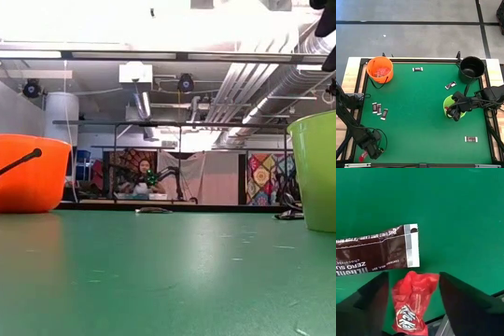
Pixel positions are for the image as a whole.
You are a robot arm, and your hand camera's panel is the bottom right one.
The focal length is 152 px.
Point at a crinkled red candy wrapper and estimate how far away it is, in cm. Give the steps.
Pixel: (412, 301)
Opposite edges: (393, 298), (428, 305)
Apparent span = √((428 - 393)² + (305 - 298)²) = 36 px
True span ≈ 2.5 cm
Depth = focal length × true span / apparent span = 152 × 2.5 / 36 = 10.6 cm
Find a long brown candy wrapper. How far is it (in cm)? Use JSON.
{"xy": [359, 252], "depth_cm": 9.5}
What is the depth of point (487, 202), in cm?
8.9
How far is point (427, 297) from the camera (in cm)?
10.5
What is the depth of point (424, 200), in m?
0.087
